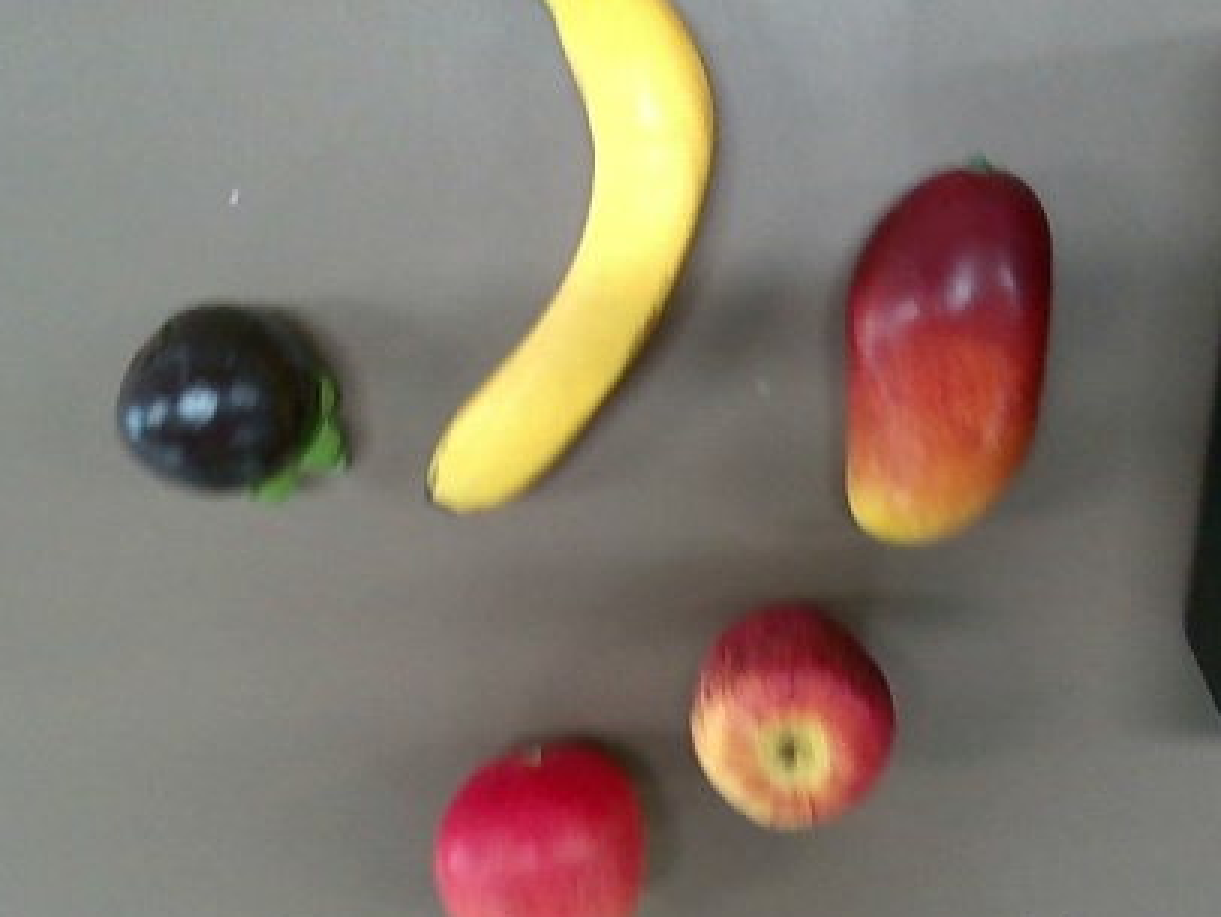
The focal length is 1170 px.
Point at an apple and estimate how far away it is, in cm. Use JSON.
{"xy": [789, 699], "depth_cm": 38.4}
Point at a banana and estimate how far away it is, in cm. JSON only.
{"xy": [621, 34], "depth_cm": 33.7}
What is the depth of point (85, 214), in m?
0.388
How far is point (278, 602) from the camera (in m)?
0.439
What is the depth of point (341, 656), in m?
0.446
